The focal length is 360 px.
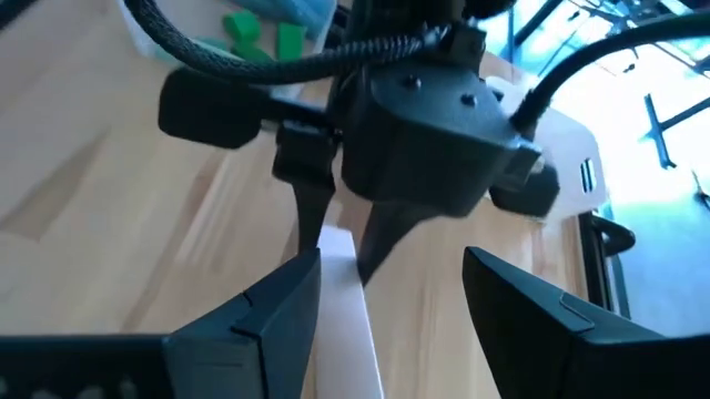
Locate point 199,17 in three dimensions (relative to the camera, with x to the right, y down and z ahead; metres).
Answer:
(-0.193, -0.216, 0.422)

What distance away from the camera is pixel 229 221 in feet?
1.12

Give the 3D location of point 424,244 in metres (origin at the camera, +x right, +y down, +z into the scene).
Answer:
(0.072, 0.052, 0.421)

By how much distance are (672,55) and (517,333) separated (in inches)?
180.73

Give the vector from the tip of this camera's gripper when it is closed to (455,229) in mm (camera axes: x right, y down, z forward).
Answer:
(105, 19, 339)

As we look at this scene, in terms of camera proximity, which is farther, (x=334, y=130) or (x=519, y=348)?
(x=334, y=130)

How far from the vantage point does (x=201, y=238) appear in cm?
32.5

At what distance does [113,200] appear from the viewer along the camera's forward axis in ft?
1.02

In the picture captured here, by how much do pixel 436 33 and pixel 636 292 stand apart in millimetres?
2369

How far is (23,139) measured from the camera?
30.2cm

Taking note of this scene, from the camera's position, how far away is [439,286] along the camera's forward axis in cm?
40.5

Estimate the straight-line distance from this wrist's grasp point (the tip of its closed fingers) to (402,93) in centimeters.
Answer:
5.3

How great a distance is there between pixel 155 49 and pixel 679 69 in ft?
15.05

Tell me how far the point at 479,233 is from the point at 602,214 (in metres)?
0.22

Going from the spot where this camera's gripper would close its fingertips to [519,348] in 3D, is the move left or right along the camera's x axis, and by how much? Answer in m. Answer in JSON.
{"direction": "right", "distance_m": 0.022}

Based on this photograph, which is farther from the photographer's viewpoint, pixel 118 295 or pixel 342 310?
pixel 118 295

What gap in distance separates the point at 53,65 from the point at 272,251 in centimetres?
27.0

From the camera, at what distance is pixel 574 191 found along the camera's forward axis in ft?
1.65

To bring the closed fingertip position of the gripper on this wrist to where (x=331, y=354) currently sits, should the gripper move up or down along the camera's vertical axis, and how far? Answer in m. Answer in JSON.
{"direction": "down", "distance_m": 0.049}

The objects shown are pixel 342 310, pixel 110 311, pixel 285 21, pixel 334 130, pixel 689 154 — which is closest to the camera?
pixel 334 130

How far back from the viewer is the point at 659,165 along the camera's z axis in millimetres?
2619

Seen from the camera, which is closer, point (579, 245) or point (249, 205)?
point (249, 205)

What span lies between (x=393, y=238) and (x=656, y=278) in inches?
99.11

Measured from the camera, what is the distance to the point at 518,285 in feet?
0.26

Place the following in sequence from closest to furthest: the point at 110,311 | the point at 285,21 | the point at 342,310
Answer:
the point at 342,310 < the point at 110,311 < the point at 285,21

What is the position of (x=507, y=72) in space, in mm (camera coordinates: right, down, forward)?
(252, -223, 625)

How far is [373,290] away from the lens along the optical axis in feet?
1.22
